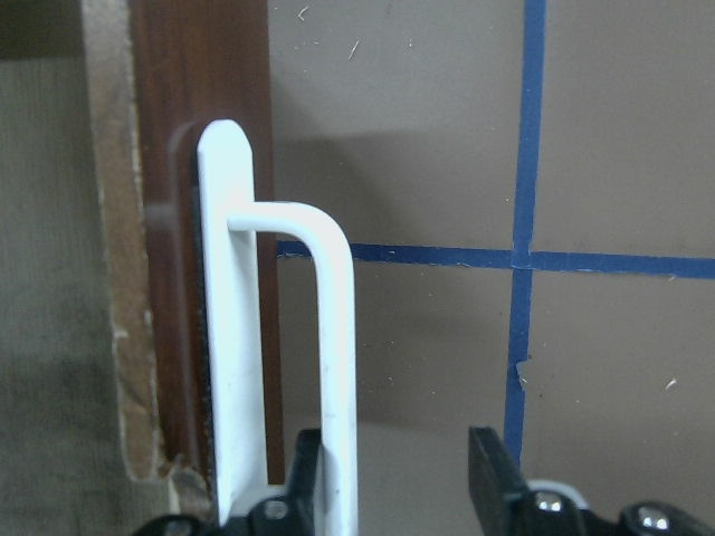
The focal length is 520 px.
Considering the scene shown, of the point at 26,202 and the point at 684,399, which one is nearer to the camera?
the point at 26,202

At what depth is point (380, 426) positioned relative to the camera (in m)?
0.299

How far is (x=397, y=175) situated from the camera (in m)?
0.276

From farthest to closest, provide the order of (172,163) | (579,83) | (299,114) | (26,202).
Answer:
(299,114) → (579,83) → (26,202) → (172,163)

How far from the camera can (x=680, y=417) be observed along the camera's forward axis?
25.5cm

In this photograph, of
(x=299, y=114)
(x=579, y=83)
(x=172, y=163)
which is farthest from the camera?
(x=299, y=114)

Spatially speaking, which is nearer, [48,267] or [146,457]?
[146,457]

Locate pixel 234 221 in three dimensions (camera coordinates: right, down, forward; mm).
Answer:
(-34, -13, 142)

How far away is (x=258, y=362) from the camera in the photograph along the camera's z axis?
161mm

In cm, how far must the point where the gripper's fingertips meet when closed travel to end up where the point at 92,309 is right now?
12.9

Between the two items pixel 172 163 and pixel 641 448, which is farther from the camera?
pixel 641 448

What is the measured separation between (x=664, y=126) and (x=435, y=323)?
0.475 ft

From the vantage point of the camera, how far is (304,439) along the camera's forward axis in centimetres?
15.1

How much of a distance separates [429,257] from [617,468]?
14.6 cm

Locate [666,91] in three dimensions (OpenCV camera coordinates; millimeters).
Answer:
(142, -82, 238)

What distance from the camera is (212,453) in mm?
147

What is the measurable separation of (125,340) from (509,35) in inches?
8.80

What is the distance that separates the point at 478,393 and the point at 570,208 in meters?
0.108

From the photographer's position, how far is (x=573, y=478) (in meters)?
0.273

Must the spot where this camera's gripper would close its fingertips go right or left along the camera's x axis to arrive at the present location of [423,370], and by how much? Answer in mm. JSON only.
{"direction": "right", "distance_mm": 24}

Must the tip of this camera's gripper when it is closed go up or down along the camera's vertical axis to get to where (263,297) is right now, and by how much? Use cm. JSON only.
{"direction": "up", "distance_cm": 4.8}

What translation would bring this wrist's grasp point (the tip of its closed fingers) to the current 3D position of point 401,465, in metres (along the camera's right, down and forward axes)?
(0.012, 0.055, 0.138)

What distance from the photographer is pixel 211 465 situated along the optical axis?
0.147 metres

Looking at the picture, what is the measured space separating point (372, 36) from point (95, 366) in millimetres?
205

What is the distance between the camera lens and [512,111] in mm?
257

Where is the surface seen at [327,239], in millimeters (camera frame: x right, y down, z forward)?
(-8, -8, 135)

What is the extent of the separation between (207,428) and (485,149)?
0.190 meters
